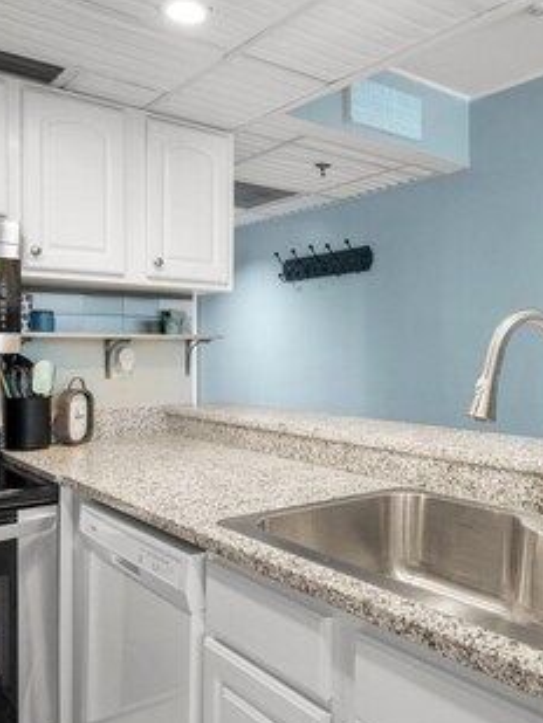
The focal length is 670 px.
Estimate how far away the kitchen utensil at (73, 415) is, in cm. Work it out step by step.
Endpoints: (74, 377), (74, 446)
Real span ≈ 24.9 cm
Apparent span = 446 - 377 = 69 px
Distance from the camera = focal length · real span / apparent span = 670 · 24.9 / 69 = 241.8 cm
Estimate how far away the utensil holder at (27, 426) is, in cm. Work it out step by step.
Endpoints: (27, 394), (27, 451)
Real span ≈ 19.4 cm
Apparent span = 451 - 394 = 57 px
Distance from the camera = focal length · real span / apparent span = 670 · 19.4 / 57 = 228.0 cm
